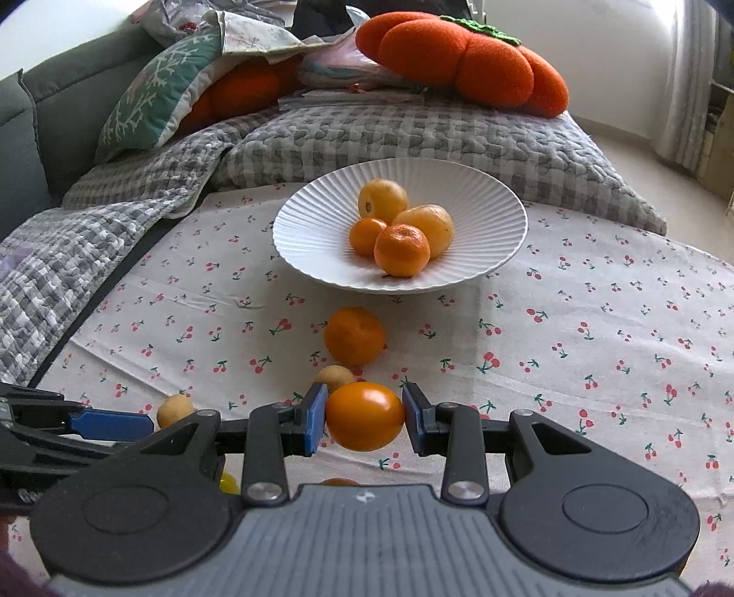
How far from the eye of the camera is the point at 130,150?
55.2cm

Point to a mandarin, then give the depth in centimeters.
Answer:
[354,335], 20.6 centimeters

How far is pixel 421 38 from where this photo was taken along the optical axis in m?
0.350

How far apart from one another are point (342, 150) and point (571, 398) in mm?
359

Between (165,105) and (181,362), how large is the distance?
45.4 centimetres

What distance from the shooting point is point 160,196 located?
1.337ft

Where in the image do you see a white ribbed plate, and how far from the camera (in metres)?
(482, 207), 0.286 metres

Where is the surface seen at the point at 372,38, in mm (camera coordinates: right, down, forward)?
(13, -430, 410)

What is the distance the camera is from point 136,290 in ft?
1.026

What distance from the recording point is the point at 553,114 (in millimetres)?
402

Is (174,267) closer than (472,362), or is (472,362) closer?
(472,362)

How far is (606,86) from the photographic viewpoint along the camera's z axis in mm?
1384

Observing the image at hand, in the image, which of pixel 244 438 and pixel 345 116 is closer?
pixel 244 438

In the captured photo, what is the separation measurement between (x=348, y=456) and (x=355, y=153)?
1.111 ft

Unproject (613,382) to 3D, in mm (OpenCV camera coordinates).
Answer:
(174, 49, 188)

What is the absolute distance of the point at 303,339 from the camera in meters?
0.244

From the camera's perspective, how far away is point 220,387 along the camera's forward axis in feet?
0.723

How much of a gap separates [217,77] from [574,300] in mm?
660

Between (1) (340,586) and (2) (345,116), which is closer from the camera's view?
(1) (340,586)
